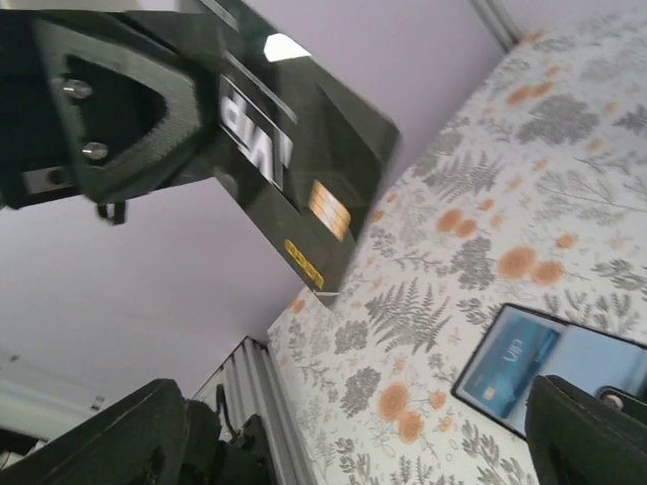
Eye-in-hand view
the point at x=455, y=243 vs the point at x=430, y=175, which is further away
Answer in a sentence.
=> Of the point at x=455, y=243 and the point at x=430, y=175, the more distant from the viewpoint is the point at x=430, y=175.
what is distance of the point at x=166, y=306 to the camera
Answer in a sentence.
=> The distance from the camera to the point at x=166, y=306 is 75.7 cm.
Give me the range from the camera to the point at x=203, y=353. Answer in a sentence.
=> The distance from the camera to the point at x=203, y=353 is 80.5 cm.
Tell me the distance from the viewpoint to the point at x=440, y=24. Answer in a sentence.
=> The distance from the camera to the point at x=440, y=24 is 73.8 cm.
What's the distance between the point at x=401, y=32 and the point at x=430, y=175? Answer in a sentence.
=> As the crow flies, the point at x=401, y=32 to the point at x=430, y=175 is 25.1 cm.
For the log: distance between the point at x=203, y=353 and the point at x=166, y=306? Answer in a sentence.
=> The real-world distance between the point at x=203, y=353 and the point at x=166, y=306 is approximately 11.5 cm.
